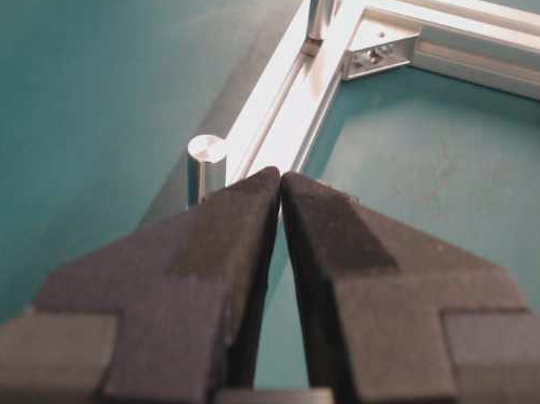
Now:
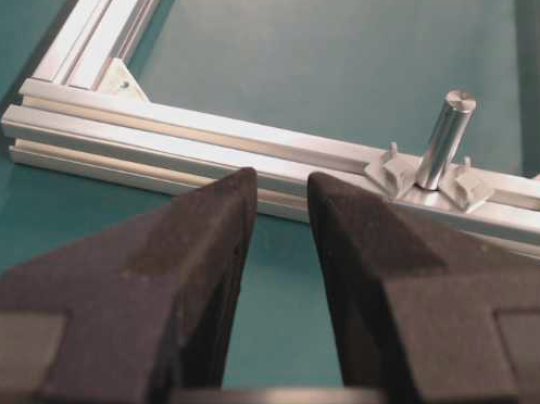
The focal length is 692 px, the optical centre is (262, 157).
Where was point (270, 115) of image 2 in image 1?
out of view
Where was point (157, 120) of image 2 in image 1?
out of view
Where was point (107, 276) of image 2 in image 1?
on the gripper
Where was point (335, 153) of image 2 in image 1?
out of view
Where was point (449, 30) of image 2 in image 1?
out of view
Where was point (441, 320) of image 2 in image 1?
on the gripper
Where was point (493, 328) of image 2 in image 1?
on the gripper
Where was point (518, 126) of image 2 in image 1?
out of view
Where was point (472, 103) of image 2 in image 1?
out of view
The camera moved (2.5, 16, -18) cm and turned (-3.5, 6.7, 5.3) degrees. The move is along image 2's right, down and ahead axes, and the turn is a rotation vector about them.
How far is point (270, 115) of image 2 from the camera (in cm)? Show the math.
Match in image 1: out of view, so can't triangulate
Depth ≈ 36.9 cm
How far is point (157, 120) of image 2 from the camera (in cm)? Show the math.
Match in image 1: out of view, so can't triangulate
Depth ≈ 32.4 cm
